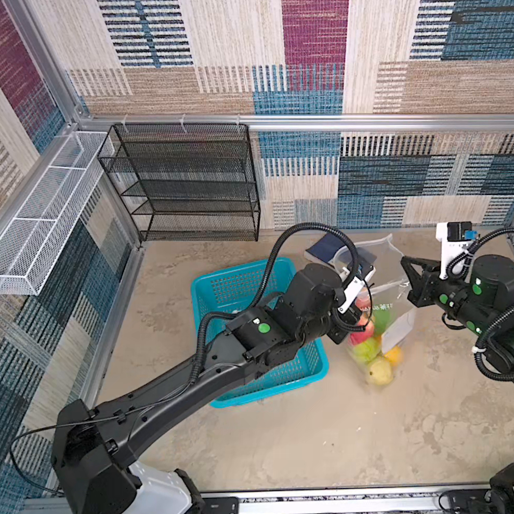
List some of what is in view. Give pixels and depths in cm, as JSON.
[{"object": "black wire shelf rack", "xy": [198, 181], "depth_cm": 111.7}]
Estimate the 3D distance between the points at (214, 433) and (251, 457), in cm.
10.0
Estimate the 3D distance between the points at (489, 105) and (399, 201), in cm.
34.4
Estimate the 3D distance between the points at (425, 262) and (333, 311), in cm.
17.7
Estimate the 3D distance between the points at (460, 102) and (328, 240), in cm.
51.4
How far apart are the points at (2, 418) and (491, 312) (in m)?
0.867
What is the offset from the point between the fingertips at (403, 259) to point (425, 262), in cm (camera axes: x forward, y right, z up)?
-6.9, 2.1, -0.6
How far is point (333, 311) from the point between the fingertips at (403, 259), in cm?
18.6
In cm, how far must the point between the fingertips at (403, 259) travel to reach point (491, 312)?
21.1
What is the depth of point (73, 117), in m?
0.922
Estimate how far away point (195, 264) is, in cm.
116.1
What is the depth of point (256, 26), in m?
0.802
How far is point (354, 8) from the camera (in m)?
0.780
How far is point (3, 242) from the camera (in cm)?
68.8
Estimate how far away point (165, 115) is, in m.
0.950
